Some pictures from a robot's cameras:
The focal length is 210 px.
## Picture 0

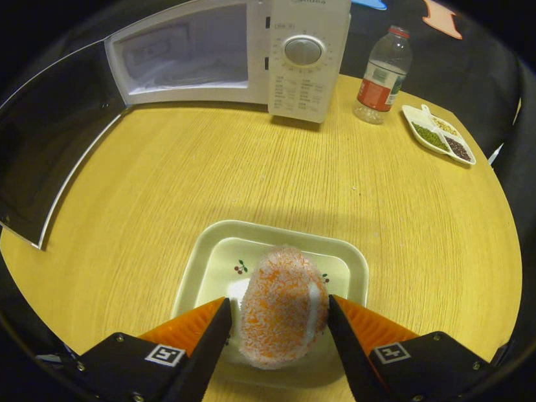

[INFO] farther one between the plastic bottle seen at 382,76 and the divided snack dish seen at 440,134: divided snack dish
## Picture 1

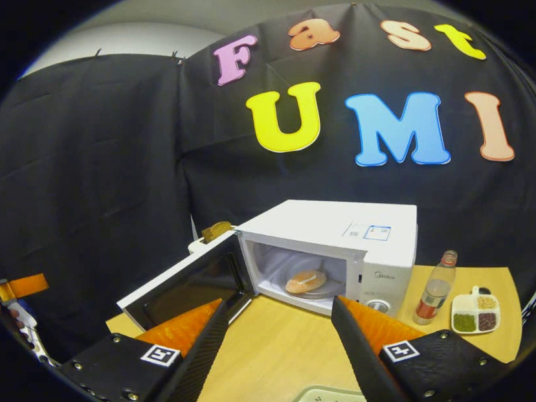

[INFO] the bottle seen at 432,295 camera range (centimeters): 26.7
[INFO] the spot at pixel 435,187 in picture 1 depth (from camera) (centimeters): 49.9
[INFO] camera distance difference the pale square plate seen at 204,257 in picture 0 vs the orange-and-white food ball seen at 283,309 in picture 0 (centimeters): 5.9
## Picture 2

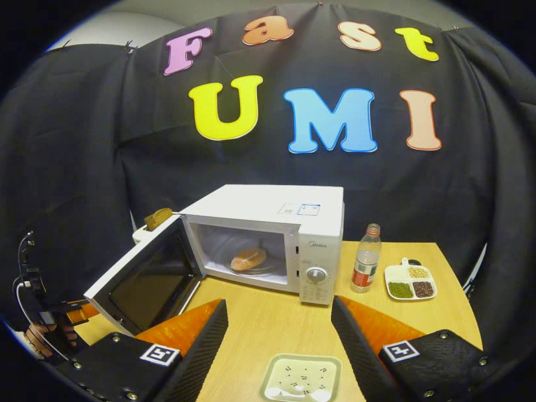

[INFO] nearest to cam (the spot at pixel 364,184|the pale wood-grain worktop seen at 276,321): pale wood-grain worktop seen at 276,321
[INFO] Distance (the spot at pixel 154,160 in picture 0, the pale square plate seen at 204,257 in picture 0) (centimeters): 16.9
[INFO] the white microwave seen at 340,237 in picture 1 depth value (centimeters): 36.5
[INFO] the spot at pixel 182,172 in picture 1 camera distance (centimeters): 101.9
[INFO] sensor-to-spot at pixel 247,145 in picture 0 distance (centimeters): 25.4
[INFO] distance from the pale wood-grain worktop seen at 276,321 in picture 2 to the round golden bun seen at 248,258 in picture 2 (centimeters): 21.4
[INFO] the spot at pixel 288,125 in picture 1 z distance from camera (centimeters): 75.7
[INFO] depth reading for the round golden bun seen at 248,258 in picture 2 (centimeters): 55.6
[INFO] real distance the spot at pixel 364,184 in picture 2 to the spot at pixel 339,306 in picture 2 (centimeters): 68.4
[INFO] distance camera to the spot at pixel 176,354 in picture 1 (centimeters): 5.9
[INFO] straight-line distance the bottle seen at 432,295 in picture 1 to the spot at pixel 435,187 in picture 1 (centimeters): 40.6
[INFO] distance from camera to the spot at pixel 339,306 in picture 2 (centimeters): 11.7
